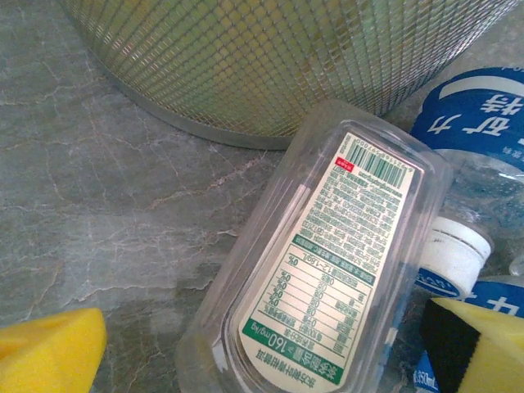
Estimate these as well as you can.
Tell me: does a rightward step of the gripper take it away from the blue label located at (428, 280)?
no
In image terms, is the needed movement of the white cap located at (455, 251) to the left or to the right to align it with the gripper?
left
